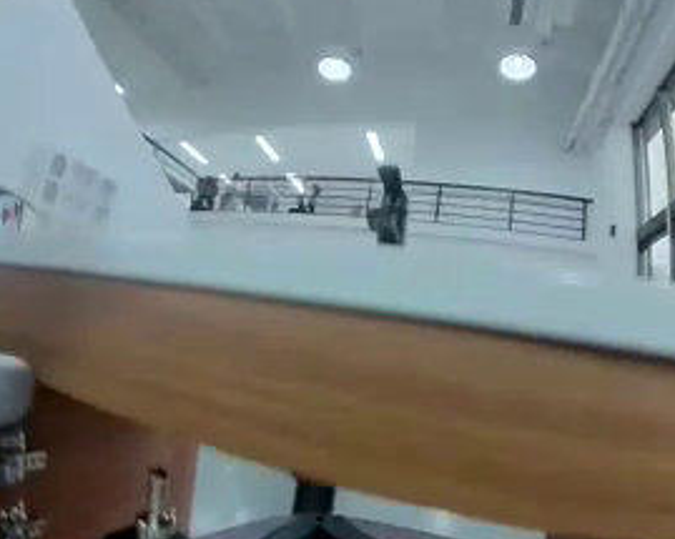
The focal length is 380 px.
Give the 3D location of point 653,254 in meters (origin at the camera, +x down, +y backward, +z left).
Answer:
(-0.324, -4.135, -4.064)

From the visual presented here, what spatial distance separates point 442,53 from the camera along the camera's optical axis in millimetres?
5894

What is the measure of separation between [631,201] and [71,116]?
7092mm

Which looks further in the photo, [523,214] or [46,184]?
[523,214]

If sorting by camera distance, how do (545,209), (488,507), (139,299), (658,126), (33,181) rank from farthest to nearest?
(545,209), (658,126), (33,181), (139,299), (488,507)

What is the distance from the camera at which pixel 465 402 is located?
0.418ft

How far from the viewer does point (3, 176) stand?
2.707 m

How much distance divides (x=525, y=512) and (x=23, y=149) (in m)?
4.241

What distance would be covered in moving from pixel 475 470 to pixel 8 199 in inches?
46.60

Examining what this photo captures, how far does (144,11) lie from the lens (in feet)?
18.620

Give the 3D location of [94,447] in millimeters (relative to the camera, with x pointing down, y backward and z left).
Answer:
(201, -365, 287)

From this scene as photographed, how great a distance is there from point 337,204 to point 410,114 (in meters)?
2.148

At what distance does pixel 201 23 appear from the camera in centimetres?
600.0

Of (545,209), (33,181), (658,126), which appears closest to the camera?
(33,181)

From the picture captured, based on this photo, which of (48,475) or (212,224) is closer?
(48,475)

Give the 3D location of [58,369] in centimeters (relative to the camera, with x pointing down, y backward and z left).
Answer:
(5.5, -19.1, 16.8)

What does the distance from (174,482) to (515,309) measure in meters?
0.590

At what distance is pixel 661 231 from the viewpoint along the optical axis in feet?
12.945

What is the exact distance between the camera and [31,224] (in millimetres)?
2254

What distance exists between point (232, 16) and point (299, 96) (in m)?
1.952

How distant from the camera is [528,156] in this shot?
626.8cm

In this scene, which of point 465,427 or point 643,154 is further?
point 643,154

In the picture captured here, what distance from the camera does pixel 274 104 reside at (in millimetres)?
7382
